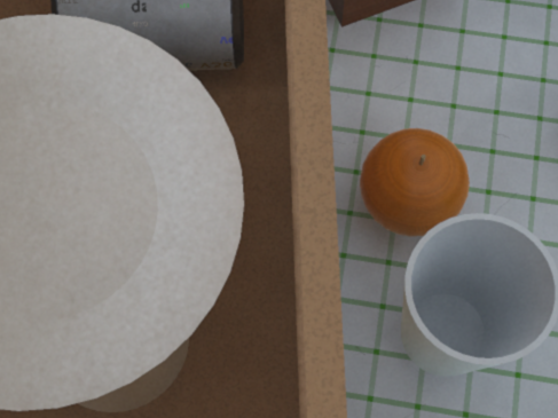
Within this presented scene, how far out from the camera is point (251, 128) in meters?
0.561

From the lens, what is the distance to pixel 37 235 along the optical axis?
17.73 inches

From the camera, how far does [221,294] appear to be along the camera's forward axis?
52.5 centimetres

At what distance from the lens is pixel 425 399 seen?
0.506 metres

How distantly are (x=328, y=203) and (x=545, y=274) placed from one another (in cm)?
15.9

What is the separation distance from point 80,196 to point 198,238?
0.221ft

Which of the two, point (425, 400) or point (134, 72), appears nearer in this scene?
point (134, 72)

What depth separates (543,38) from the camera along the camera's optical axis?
583mm

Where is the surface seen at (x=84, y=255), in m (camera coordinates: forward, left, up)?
(0.448, 0.100, -0.024)

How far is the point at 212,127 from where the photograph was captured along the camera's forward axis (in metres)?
0.459

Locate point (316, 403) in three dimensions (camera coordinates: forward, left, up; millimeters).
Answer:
(290, -13, -65)

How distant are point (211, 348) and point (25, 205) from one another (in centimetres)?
13.8

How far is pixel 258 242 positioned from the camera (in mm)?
536

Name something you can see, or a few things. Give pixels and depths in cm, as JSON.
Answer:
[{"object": "cup", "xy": [477, 296], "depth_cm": 50.6}, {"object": "can", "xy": [159, 0], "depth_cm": 51.1}, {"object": "plate", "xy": [62, 211], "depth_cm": 45.5}]

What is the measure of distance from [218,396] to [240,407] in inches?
0.55

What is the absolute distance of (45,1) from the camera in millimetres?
594

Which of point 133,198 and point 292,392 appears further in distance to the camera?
point 292,392
